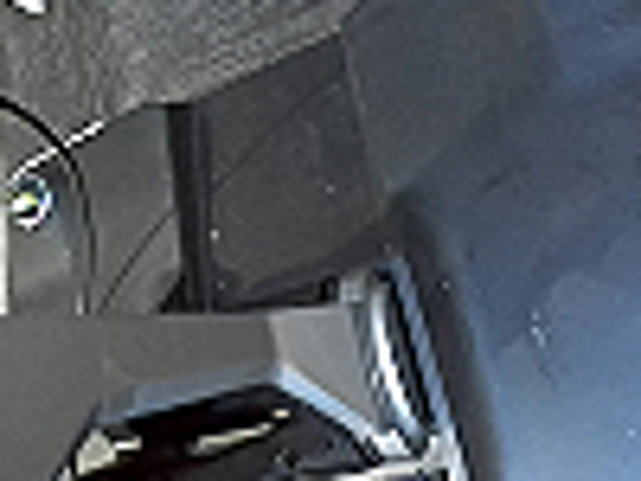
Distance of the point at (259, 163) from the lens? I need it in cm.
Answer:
53.5
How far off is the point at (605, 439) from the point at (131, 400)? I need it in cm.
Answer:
30.6
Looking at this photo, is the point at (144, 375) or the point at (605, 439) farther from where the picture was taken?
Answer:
point at (605, 439)
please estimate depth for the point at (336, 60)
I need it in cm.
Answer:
53.7
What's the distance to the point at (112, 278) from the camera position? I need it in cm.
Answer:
52.6
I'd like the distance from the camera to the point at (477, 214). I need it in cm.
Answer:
41.1
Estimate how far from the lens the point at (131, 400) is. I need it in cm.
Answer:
16.8
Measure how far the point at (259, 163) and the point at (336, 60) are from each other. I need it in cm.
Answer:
12.1
